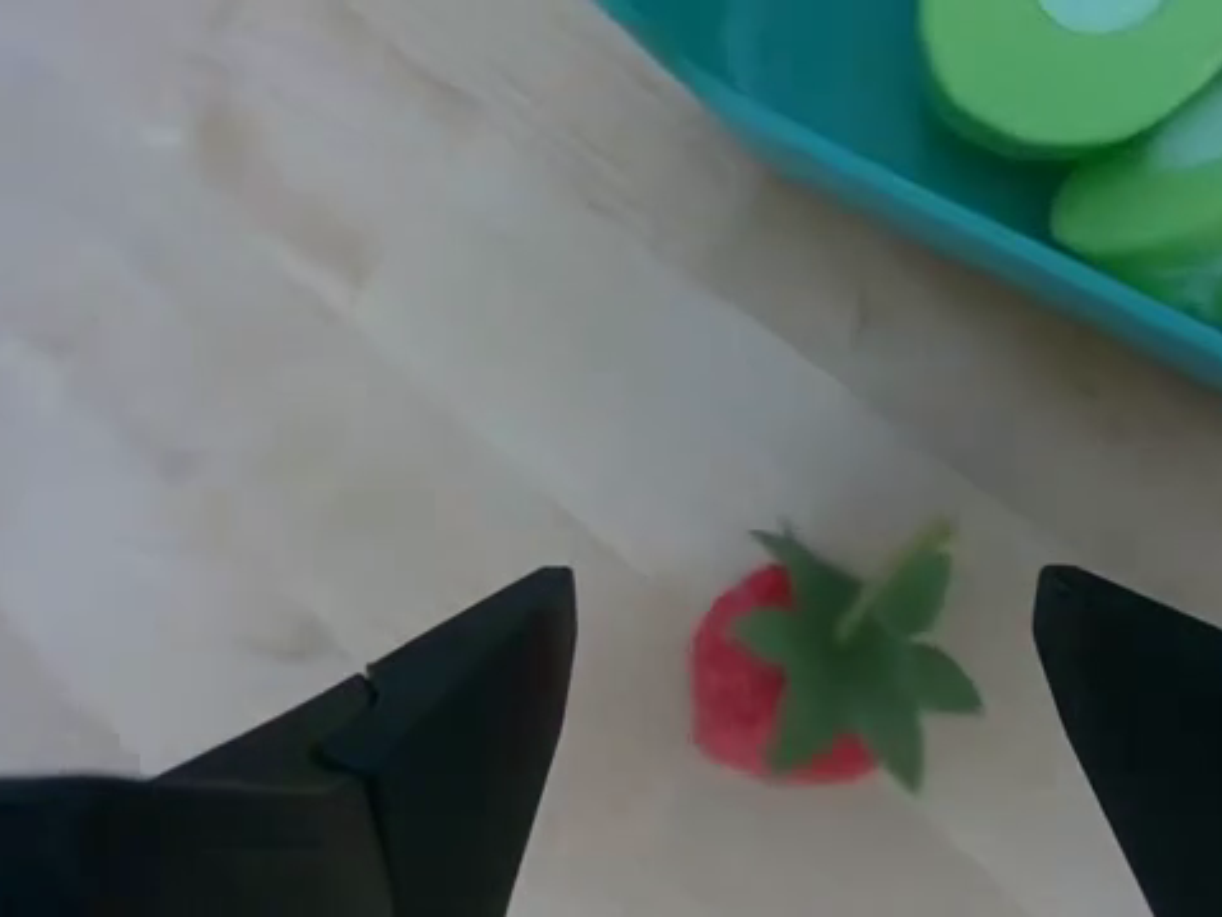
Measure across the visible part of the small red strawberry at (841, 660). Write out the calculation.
True size ≈ 3.5 cm
Edge pixels: (690, 667), (945, 656)
Size in the image = √((945 − 690)² + (667 − 656)²) = 255 px
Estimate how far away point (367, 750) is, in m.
0.06
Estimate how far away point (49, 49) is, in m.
0.17
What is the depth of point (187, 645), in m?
0.16
